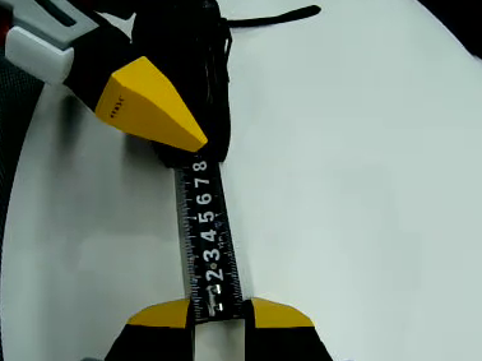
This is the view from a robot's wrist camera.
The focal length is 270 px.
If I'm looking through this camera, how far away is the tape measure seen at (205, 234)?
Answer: The depth is 12.4 centimeters.
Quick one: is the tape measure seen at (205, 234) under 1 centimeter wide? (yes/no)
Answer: No.
